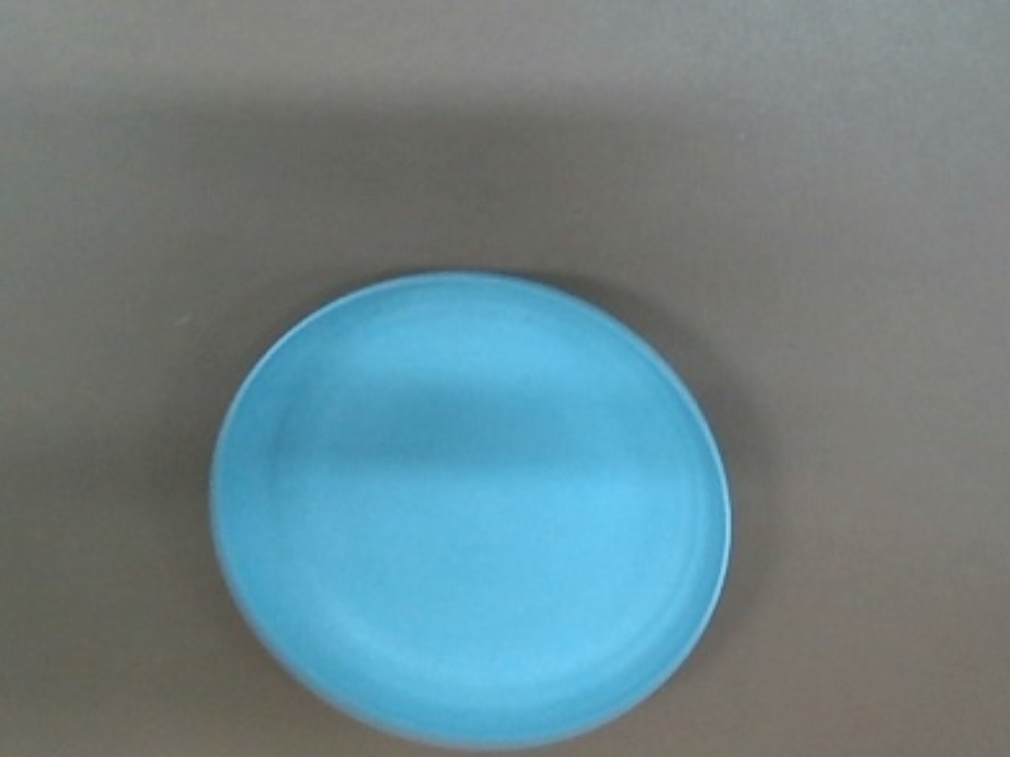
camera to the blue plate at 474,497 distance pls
approx. 0.400 meters

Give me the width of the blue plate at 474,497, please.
approx. 0.204 meters

